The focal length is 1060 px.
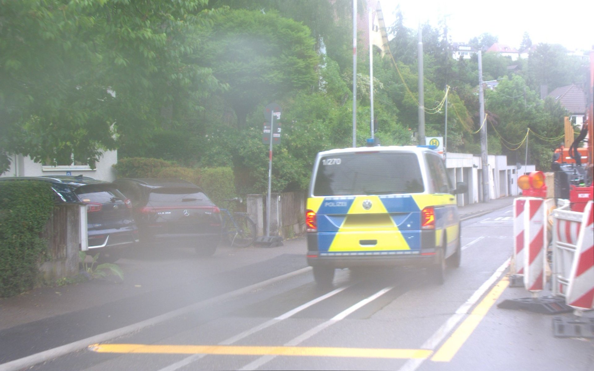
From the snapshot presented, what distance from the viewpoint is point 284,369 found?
861 centimetres

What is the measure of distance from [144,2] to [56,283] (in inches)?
153

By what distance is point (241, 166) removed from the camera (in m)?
25.2

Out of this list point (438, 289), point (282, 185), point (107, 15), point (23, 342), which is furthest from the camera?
point (282, 185)

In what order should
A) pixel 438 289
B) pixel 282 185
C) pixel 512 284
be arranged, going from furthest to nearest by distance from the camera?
pixel 282 185 > pixel 512 284 > pixel 438 289

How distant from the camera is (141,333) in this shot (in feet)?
35.5

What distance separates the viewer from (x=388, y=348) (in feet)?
31.2

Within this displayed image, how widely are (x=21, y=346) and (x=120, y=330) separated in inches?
48.7

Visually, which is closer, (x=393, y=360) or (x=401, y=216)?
(x=393, y=360)

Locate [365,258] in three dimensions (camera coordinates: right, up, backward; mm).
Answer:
(923, -1004, -13849)

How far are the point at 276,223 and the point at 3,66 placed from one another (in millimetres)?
12031

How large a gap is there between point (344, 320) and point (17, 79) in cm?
457

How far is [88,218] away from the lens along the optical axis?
15.1 metres

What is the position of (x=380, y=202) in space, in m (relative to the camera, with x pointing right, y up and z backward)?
(1.11, -0.26, -13.81)

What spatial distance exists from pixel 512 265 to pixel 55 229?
25.8ft

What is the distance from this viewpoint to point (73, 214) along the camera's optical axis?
1471 cm

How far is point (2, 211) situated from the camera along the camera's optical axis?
13.2 metres

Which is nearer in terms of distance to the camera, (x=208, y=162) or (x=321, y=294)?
(x=321, y=294)

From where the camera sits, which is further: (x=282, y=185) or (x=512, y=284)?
(x=282, y=185)

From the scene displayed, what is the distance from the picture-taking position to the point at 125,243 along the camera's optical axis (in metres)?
17.4

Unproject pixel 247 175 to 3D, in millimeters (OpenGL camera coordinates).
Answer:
(-1195, 150, -26355)

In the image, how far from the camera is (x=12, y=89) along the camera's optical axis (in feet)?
37.4

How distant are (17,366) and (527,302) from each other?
7.78 metres
